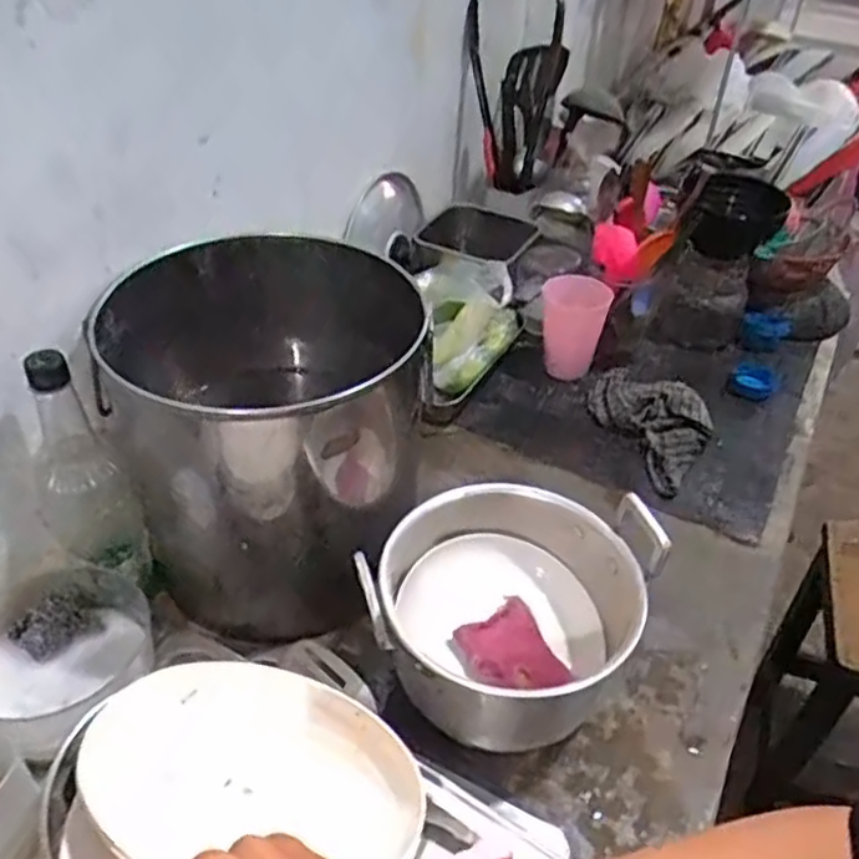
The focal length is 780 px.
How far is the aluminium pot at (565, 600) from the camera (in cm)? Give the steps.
Opposite edges: (353, 554), (667, 552)
Real size ≈ 26.8 cm
Apparent size = √((667 − 353)² + (554 − 552)²) = 314 px
Distance from the camera = focal length × real size ÷ apparent size = 780 × 26.8 ÷ 314 = 66.6 cm
